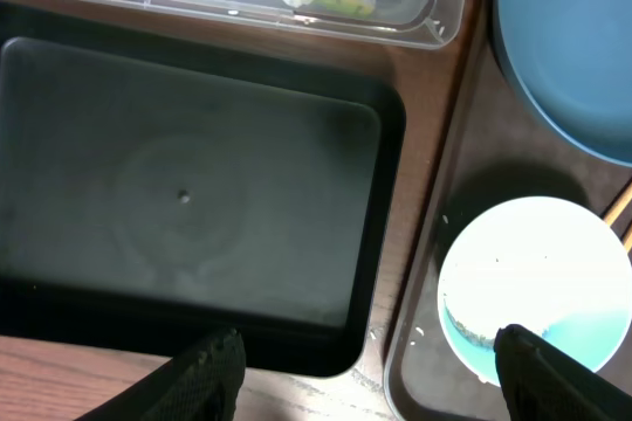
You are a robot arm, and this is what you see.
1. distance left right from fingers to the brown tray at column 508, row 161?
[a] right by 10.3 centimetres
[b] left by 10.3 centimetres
[a]
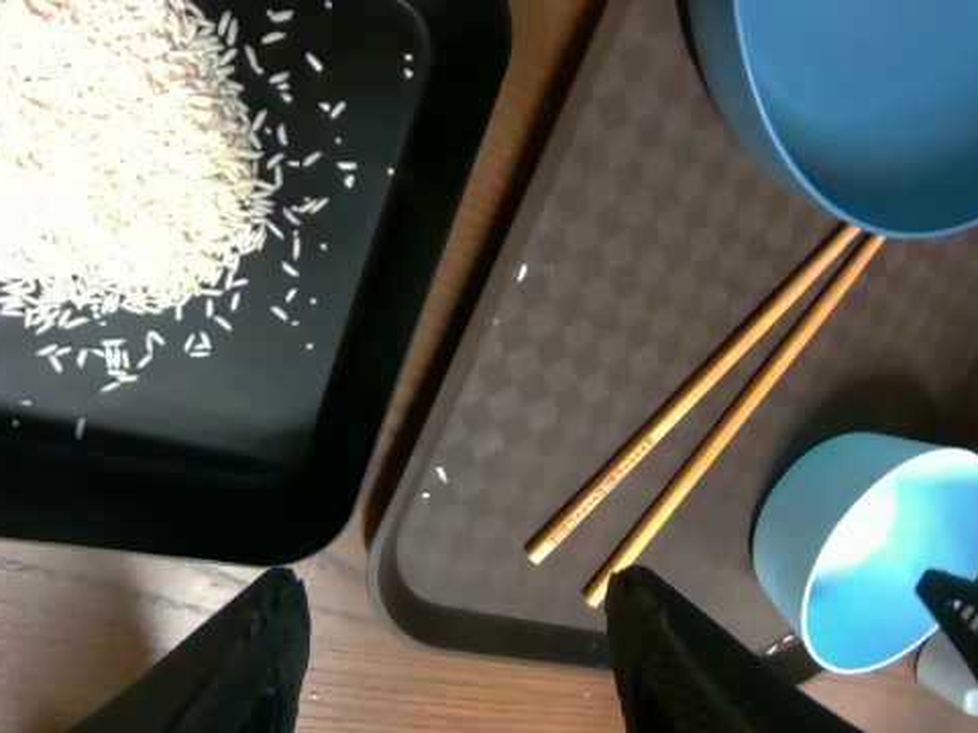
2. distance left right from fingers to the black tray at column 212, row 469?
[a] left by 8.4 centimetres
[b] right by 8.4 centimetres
[a]
